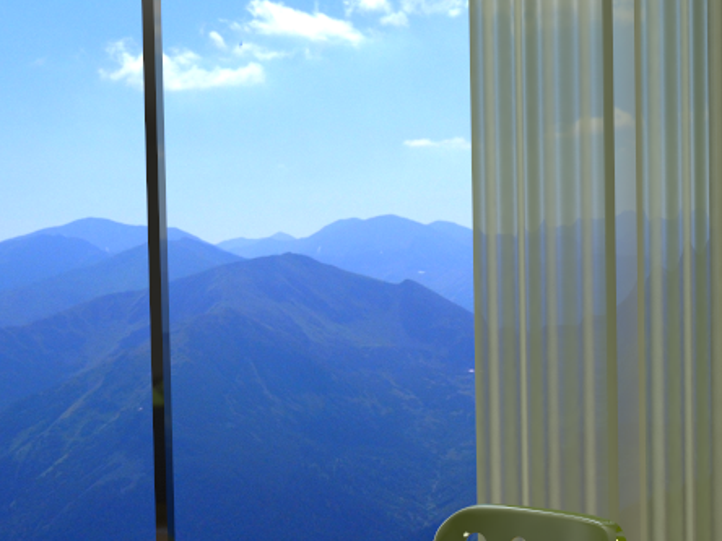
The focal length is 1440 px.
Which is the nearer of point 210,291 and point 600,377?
point 600,377

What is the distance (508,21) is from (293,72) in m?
6.54

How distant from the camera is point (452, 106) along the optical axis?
36.0 feet

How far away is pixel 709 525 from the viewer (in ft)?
15.0

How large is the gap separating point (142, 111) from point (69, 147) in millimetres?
626

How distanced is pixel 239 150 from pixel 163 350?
6284 mm

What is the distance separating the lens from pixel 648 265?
4.62m

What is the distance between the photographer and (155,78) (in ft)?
16.2

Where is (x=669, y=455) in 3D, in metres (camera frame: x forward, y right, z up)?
(4.56, 0.95, -0.58)

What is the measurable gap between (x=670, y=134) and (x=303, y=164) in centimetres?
665

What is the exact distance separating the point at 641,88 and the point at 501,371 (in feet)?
3.20

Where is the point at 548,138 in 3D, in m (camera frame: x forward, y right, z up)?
(4.63, 0.58, 0.41)

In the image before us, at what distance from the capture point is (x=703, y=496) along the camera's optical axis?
457cm

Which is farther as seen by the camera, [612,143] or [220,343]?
[220,343]

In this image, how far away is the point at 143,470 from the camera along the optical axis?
11.0 metres

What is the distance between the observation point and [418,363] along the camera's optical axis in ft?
36.1

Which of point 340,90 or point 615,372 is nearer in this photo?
point 615,372

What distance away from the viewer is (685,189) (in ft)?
15.1

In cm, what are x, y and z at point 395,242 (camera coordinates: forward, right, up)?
(1103, 26, 21)

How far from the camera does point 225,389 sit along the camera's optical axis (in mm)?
11061

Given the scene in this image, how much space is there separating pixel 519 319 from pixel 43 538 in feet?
23.3
